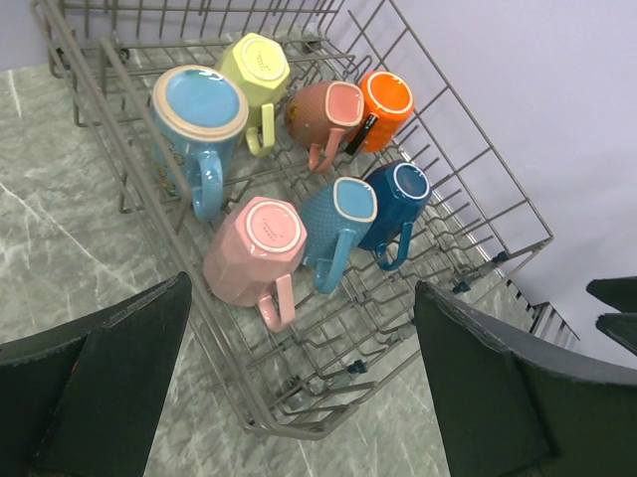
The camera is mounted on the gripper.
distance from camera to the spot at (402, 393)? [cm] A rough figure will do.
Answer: I'd estimate 50 centimeters.
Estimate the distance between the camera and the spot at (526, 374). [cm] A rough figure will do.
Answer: Approximately 7 centimeters.
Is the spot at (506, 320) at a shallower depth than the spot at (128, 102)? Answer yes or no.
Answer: No
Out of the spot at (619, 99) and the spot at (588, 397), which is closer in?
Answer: The nearer one is the spot at (588, 397).
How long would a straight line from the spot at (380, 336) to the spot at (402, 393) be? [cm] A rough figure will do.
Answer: About 8 centimeters.
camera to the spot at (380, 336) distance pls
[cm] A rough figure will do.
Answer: The camera is 52 centimeters from the spot at (380, 336).
